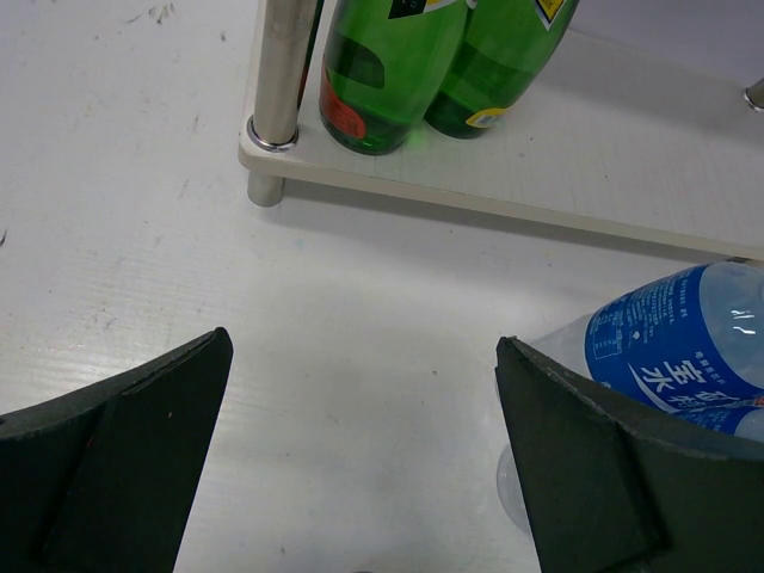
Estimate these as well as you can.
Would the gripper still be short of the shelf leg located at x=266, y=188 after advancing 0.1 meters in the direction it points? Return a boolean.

true

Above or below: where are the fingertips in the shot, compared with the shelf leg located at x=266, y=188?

below

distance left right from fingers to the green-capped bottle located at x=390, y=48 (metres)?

right 0.009

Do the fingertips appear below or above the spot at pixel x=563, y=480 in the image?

above

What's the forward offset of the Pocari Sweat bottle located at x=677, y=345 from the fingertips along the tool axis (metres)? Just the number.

0.030

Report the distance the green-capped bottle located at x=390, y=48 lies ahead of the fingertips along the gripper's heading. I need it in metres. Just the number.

0.148

